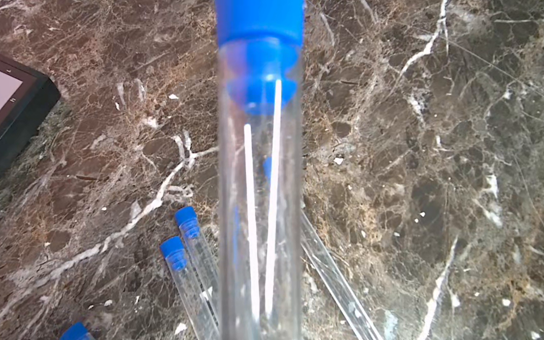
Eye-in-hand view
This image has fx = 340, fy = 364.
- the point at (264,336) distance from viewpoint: 6.2 centimeters.
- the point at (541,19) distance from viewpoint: 39.1 centimeters.
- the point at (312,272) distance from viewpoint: 26.2 centimeters.
